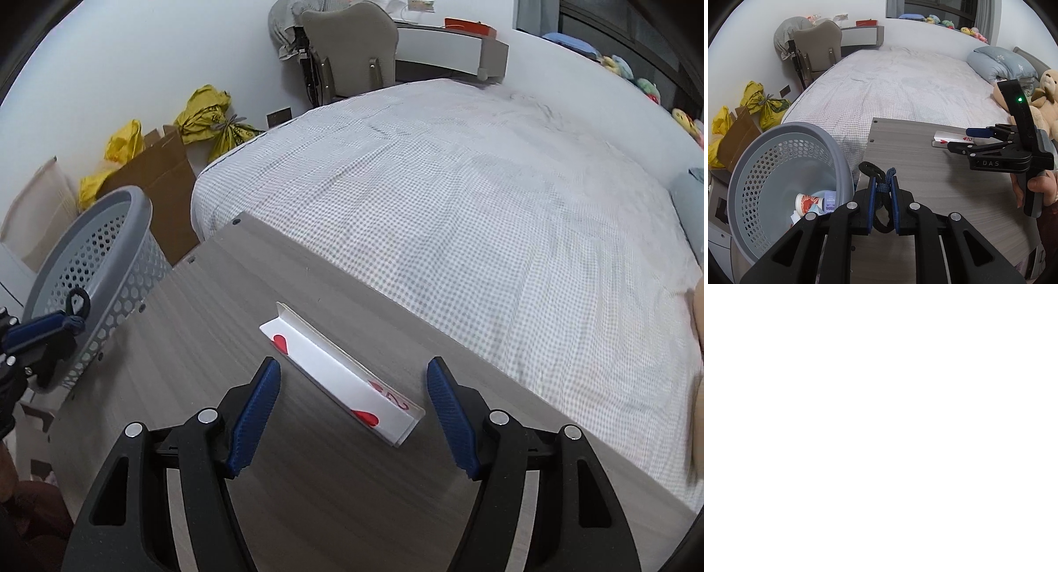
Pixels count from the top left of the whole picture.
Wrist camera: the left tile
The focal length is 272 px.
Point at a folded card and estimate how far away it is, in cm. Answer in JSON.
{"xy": [339, 374], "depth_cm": 12.0}
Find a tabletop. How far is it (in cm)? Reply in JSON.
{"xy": [353, 484], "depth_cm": 10.4}
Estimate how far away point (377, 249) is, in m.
0.305
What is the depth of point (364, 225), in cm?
32.5
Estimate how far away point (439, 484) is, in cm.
10.0
